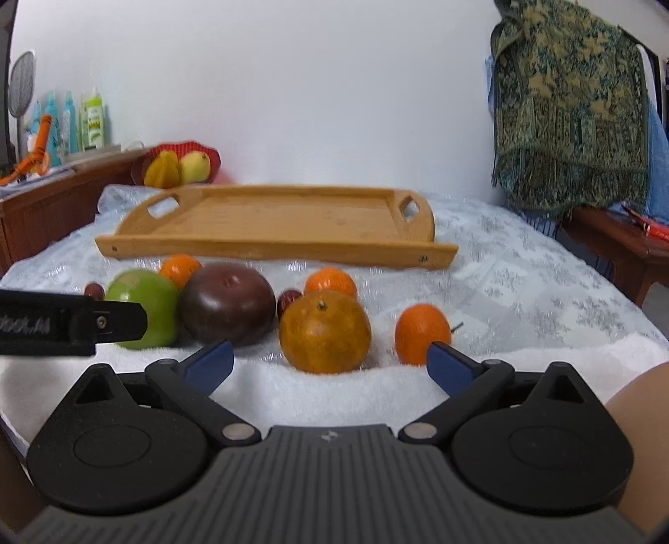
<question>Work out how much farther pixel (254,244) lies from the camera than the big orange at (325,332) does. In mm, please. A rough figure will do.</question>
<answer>~115 millimeters</answer>
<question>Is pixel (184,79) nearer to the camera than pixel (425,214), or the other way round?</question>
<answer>pixel (425,214)</answer>
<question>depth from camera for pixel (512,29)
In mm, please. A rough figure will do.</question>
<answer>~527 millimeters</answer>
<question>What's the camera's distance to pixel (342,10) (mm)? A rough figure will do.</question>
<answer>~601 millimeters</answer>
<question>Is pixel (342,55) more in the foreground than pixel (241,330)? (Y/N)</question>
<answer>N</answer>
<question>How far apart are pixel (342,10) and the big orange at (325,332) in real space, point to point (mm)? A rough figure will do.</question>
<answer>~821 millimeters</answer>
